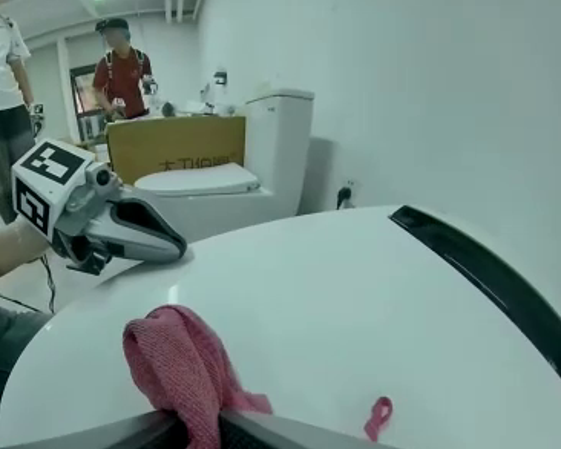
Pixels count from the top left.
**Question:** In terms of depth, which comes first from the camera: pixel [304, 195] or pixel [367, 101]?
1: pixel [304, 195]
2: pixel [367, 101]
**Answer:** 2

**Question:** In terms of depth, which comes first from the camera: pixel [302, 344] or pixel [270, 285]?
1: pixel [302, 344]
2: pixel [270, 285]
**Answer:** 1

**Question:** In terms of depth, which comes first from the camera: pixel [131, 152] or pixel [218, 426]?
1: pixel [131, 152]
2: pixel [218, 426]
**Answer:** 2

**Question:** Depth of pixel [310, 175] from the viewer?
1: 64.2 centimeters
2: 159.9 centimeters
3: 40.6 centimeters
4: 101.3 centimeters
**Answer:** 4

**Question:** dist pixel [310, 175] to pixel [218, 426]?
1: 181.2 centimeters
2: 99.4 centimeters
**Answer:** 2

